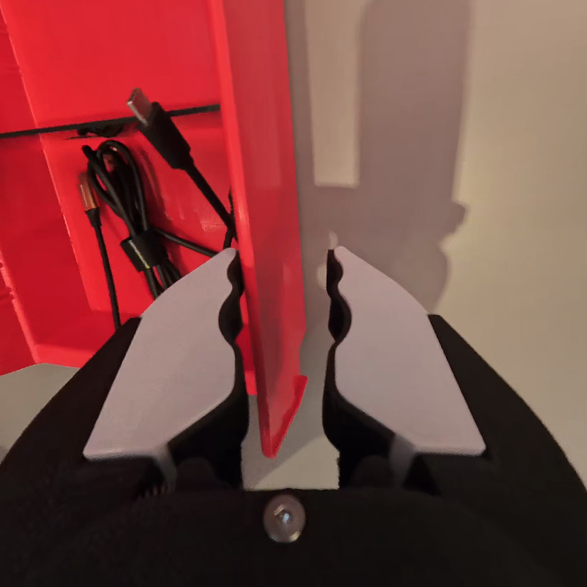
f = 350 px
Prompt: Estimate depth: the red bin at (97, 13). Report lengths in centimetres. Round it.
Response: The depth is 19 cm.

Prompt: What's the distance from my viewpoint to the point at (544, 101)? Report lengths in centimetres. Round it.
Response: Roughly 15 cm from the viewpoint.

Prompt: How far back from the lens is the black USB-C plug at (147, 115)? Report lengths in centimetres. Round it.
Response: Looks like 11 cm.

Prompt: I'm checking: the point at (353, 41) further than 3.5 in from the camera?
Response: yes

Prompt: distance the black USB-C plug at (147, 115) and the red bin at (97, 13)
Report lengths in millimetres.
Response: Just about 148 mm.

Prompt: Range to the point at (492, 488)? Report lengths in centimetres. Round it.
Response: Looks like 6 cm.

